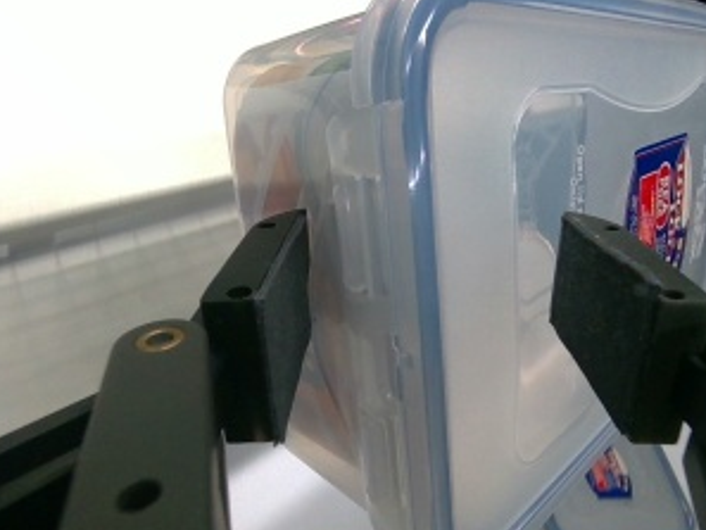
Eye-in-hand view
What distance separates the surface at [74, 238] from the camera in centimeters? Digits only. Answer: 37.3
How far is the surface at [524, 303] from me, looking through this camera in centimeters? Digits only. Answer: 13.7
What depth does the camera see the surface at [664, 167] at in centimeters? Digits only. Answer: 18.4
Along the viewing direction, how far away is the surface at [559, 5] in centimeters? Digits only. Answer: 11.8
Find which of the surface at [29, 36] and the surface at [500, 507] lies farther from the camera. Answer: surface at [29, 36]
